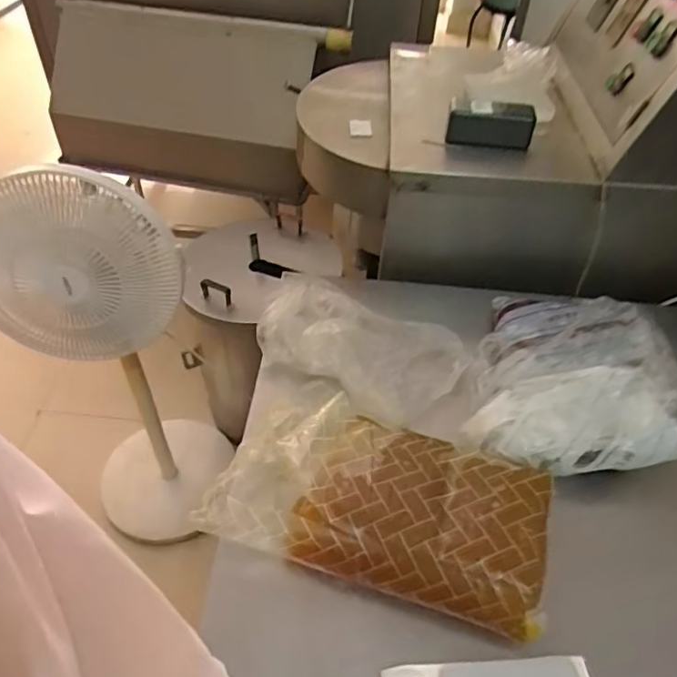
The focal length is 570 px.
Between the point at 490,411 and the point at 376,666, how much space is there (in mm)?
296

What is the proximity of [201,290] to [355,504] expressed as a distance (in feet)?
2.788

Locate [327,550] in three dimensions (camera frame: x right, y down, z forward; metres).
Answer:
(-0.011, 0.211, 0.570)

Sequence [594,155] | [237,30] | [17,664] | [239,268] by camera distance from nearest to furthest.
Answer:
[17,664], [594,155], [239,268], [237,30]

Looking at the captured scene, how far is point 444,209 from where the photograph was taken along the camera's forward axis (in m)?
0.888

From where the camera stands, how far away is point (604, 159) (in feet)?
2.732

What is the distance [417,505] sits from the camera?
0.584 meters

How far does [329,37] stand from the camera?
1.371 meters

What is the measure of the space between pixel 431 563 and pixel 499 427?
0.187 m

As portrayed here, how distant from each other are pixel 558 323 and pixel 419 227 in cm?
26.2

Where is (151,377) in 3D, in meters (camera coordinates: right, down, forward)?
(-0.506, 0.105, 1.548)

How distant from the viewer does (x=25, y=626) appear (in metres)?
0.177

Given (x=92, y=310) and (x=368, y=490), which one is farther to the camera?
(x=92, y=310)

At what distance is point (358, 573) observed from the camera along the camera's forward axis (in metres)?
0.571

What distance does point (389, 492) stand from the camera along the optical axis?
597 millimetres

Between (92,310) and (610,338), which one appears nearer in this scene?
(610,338)

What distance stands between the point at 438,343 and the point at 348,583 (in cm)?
36.2

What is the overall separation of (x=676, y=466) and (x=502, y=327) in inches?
10.88

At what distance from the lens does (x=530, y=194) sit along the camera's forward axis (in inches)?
34.21

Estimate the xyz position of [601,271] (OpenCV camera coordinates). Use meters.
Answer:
(0.419, -0.106, 0.923)

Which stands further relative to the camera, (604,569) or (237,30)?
(237,30)

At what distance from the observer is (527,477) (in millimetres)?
623

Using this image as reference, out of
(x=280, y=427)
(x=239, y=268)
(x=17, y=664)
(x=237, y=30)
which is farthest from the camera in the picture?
(x=237, y=30)
